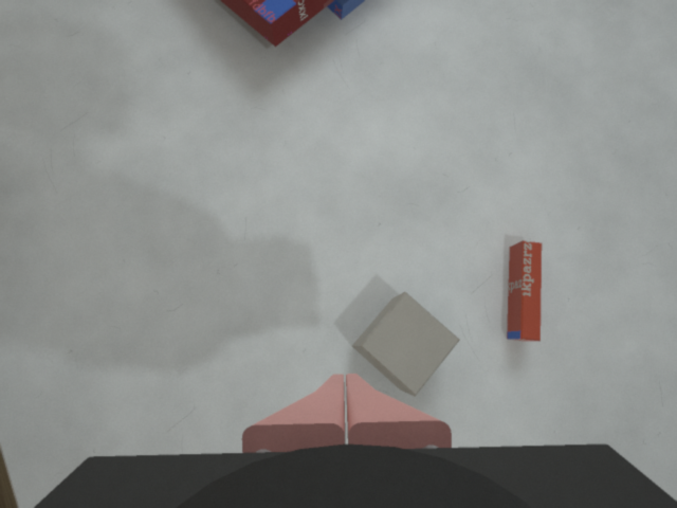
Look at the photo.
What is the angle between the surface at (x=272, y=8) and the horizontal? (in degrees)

8 degrees

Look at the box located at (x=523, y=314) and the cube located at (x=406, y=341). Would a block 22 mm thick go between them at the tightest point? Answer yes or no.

Yes

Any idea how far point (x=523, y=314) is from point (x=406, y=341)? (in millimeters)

76 mm

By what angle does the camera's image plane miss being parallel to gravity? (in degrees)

77 degrees

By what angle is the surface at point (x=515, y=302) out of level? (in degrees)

90 degrees

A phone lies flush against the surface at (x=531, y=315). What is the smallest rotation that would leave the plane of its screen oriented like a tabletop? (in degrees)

0 degrees

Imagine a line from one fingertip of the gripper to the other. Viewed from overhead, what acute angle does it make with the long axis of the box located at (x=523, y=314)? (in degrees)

82 degrees

